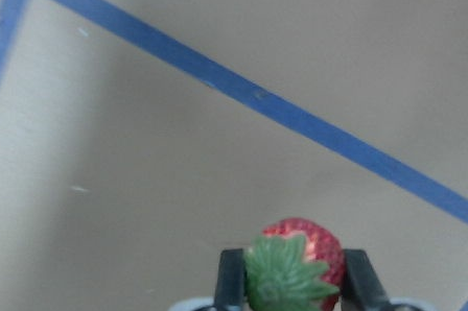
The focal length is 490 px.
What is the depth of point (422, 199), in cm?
21.4
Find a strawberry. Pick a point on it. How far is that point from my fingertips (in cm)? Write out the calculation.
Where the fingertips would meet: at (294, 280), depth ≈ 15.9 cm
Strawberry: at (296, 266), depth ≈ 13.9 cm
Forward = object depth - fingertip depth = 13.9 - 15.9 = -2.0 cm
Right of the fingertips ≈ -0.1 cm
Down from the fingertips ≈ -0.9 cm
Distance = √(forward² + right² + down²) = √((-2.0)² + (-0.1)² + (-0.9)²) = 2.2 cm
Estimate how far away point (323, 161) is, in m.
0.208
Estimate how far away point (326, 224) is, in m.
0.218
